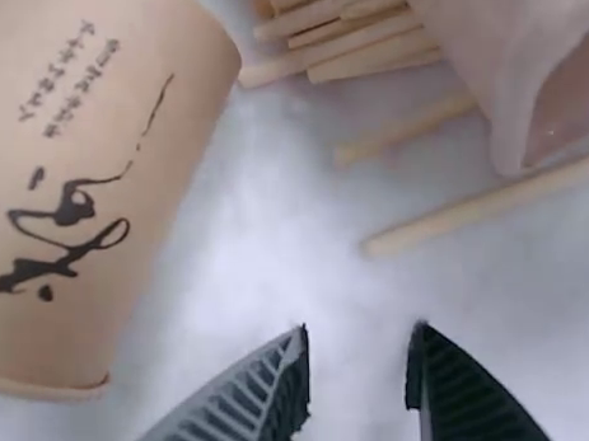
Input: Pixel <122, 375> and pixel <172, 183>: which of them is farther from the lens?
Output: That's pixel <122, 375>.
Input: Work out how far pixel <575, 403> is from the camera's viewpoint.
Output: About 12.5 cm from the camera.
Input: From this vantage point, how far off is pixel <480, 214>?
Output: Estimated at 13.7 cm.
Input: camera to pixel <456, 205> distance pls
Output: Roughly 14.0 cm from the viewpoint.
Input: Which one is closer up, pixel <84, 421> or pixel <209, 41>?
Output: It looks like pixel <209, 41> is nearer.
